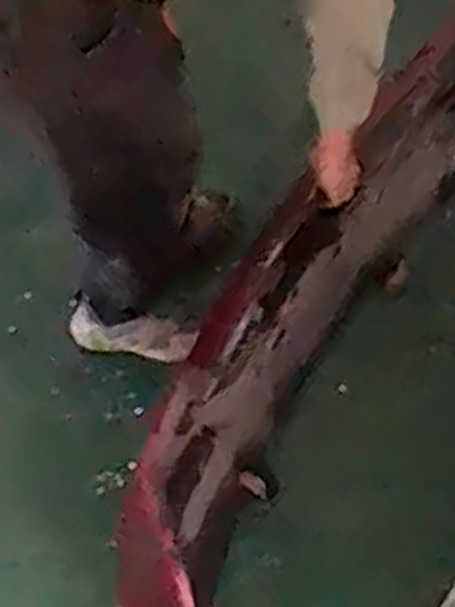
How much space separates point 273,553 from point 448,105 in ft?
3.298

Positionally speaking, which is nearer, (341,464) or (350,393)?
(341,464)

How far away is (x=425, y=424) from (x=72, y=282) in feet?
2.336

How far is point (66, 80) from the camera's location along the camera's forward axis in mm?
1161

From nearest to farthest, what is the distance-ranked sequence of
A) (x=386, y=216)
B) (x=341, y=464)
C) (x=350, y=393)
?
1. (x=341, y=464)
2. (x=350, y=393)
3. (x=386, y=216)

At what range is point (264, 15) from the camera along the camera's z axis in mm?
2370

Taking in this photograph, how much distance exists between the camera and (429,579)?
1.466 meters

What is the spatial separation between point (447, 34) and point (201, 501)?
0.927 meters

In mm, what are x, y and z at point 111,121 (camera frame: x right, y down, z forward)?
(-157, -245, 1277)

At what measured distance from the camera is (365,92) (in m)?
1.289

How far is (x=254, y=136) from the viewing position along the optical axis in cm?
259.4

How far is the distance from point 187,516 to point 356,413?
0.347m

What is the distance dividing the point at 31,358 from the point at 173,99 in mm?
670

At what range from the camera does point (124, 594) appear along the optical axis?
133.1 cm

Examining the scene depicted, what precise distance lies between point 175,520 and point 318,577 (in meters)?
0.256

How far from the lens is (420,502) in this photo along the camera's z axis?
150.5 cm

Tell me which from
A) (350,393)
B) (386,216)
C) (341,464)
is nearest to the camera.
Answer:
(341,464)

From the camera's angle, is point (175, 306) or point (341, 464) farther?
point (175, 306)

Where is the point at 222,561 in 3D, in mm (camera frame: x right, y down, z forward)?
(-9, 423, 1503)

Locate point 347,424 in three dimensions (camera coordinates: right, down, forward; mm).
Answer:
(209, 211, 1617)

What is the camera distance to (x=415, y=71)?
1.648m

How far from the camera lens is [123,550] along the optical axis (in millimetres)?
1345
